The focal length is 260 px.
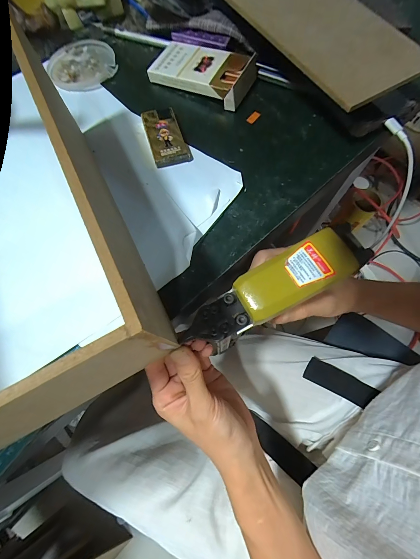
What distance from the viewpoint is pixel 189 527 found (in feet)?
1.09

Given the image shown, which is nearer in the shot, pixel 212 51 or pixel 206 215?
pixel 206 215

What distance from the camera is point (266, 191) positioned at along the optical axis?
0.25 meters

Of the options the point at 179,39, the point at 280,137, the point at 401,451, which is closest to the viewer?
the point at 401,451

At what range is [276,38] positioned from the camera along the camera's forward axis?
0.23 m

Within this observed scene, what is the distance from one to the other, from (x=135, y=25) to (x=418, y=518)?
0.58m

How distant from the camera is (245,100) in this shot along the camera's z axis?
0.28 meters

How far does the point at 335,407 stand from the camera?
352mm

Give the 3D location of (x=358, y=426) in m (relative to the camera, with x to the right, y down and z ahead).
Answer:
(0.162, 0.161, 0.281)

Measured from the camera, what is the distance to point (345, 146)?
0.26 m

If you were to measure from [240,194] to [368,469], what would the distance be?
280 mm

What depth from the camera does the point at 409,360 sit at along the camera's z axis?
1.565ft

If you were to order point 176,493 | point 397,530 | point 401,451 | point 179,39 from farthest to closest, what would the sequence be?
point 176,493 > point 179,39 > point 401,451 > point 397,530

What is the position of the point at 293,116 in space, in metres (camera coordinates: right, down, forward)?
(0.090, -0.176, 0.277)

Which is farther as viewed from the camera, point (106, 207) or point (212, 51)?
point (212, 51)

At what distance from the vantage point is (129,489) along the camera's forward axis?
14.07 inches

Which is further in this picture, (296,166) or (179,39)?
(179,39)

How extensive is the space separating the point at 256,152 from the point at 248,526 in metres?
0.34

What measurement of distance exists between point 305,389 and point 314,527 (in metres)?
0.15

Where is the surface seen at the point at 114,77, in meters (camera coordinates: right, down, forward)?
(-0.113, -0.238, 0.302)

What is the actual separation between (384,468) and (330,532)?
6.9 centimetres

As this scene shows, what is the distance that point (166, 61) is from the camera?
28.7 cm

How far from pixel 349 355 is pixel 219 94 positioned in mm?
407
